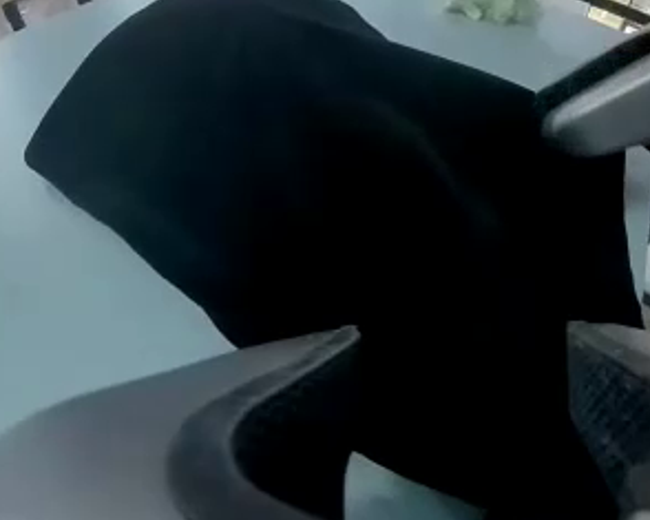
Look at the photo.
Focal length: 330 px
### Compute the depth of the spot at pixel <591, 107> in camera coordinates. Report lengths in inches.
4.0 inches.

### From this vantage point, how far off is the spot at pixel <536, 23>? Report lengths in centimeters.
34.7 centimeters.

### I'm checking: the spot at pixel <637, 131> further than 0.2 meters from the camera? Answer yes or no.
No.

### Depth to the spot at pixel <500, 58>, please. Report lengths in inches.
10.3 inches.

